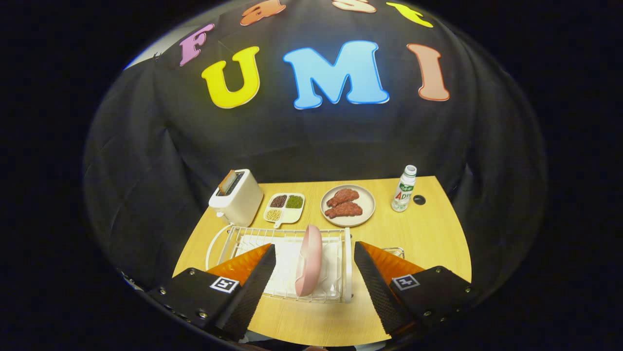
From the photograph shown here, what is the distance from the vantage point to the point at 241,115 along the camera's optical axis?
571 mm

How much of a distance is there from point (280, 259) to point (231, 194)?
30.2 cm

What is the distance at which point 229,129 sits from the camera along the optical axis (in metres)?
0.620

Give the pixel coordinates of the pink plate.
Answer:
(309, 260)

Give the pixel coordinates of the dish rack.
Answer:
(346, 263)

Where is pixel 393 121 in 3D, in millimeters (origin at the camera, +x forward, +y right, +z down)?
(505, 289, -257)

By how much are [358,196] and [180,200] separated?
0.970 m

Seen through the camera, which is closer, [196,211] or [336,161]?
[336,161]

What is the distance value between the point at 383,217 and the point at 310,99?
55.1 cm

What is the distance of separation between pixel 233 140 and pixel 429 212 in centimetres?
90.8

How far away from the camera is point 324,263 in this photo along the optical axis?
40.8cm

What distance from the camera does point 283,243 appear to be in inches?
19.14

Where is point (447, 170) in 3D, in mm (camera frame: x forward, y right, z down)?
(607, 668, -65)

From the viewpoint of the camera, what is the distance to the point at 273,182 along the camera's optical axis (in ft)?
2.653

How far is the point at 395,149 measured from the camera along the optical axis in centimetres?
58.3

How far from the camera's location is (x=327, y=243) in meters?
0.463

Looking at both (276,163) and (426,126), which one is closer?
(426,126)

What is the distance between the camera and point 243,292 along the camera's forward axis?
0.062 meters

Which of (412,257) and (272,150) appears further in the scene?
(272,150)
